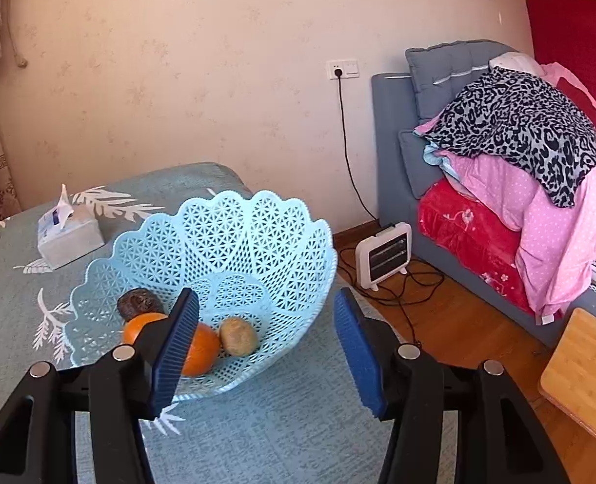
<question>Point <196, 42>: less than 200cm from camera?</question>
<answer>yep</answer>
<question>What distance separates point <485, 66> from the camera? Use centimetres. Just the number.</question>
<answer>131.0</answer>
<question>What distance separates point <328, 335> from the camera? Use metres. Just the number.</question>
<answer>0.209</answer>
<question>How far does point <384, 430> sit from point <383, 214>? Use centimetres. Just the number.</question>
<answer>155.9</answer>
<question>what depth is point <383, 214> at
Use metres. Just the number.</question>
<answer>1.619</answer>
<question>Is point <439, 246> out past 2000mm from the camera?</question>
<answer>nope</answer>
